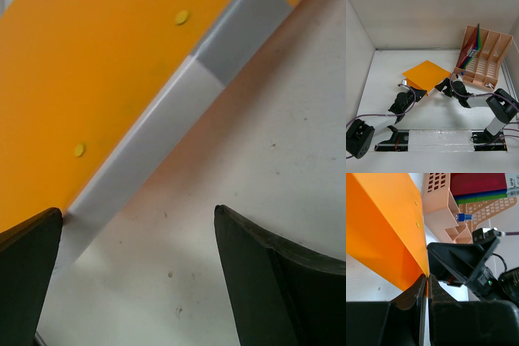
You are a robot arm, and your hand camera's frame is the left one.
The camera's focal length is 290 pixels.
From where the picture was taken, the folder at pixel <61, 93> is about 183 mm away.
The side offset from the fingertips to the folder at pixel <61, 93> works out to 51 mm left.
